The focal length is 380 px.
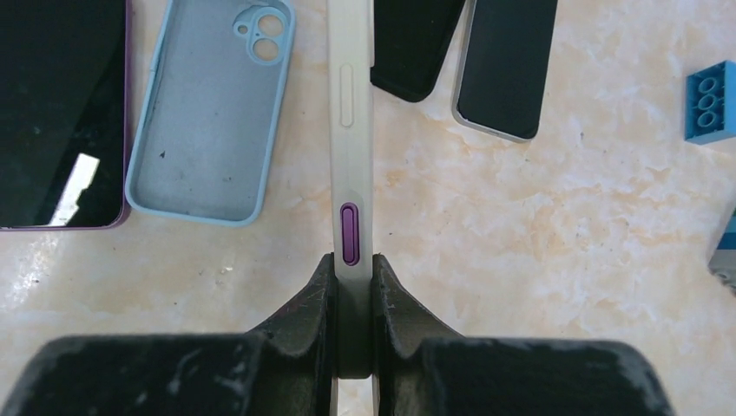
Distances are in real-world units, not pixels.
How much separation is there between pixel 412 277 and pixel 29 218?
224mm

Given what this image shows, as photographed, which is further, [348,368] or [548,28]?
[548,28]

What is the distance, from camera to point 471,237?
27.2 centimetres

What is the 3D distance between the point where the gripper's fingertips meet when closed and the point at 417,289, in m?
0.120

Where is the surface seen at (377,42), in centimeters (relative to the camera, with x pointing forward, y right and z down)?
(26.4, 0.6, -11.9)

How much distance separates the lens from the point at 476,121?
0.899 feet

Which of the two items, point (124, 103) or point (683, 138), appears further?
point (683, 138)

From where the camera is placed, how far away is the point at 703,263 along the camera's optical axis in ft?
1.077

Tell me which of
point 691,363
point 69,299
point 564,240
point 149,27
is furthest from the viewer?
point 691,363

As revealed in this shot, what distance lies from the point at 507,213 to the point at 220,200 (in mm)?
202

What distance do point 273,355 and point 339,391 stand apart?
22.1cm

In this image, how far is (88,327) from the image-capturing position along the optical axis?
206 mm

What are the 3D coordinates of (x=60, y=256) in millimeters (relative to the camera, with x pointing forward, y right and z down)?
(206, -171, 26)

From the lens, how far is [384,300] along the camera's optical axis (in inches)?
3.82

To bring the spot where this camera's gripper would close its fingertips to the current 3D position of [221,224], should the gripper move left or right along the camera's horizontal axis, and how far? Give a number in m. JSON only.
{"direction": "left", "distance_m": 0.082}

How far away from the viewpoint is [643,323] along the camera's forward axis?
30.5 centimetres

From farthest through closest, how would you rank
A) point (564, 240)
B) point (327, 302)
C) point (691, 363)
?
point (691, 363) > point (564, 240) > point (327, 302)

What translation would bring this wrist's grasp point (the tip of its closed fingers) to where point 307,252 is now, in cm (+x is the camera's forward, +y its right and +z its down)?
(9.2, -3.5, 0.7)

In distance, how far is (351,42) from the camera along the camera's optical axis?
0.104 metres

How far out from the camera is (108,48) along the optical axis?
0.703 ft

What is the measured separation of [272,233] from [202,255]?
0.043 m

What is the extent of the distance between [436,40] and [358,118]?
0.664 ft

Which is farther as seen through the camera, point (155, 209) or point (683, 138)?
point (683, 138)

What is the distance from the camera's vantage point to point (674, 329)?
12.30 inches

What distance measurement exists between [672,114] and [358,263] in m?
0.372

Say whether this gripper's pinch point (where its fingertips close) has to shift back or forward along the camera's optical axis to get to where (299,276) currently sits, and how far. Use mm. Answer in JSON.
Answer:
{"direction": "forward", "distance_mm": 89}

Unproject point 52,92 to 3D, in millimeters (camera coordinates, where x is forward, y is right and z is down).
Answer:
(206, -175, -66)
